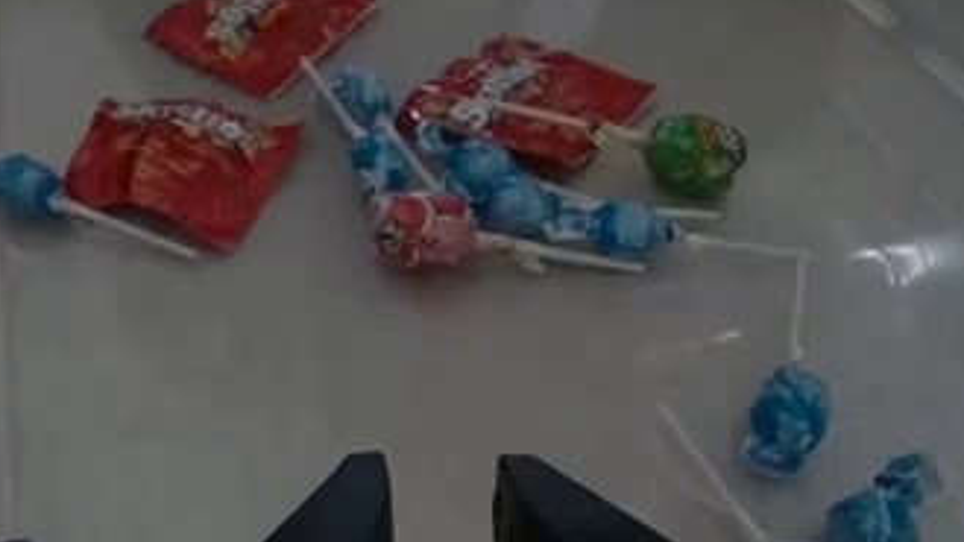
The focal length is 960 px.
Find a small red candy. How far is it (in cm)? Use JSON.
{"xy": [426, 235], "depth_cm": 29.1}
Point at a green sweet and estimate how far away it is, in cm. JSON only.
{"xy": [698, 147], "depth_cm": 32.1}
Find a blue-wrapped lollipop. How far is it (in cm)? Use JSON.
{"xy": [868, 540], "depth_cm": 22.8}
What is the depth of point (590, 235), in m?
0.308
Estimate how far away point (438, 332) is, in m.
0.292
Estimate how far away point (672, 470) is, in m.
0.260
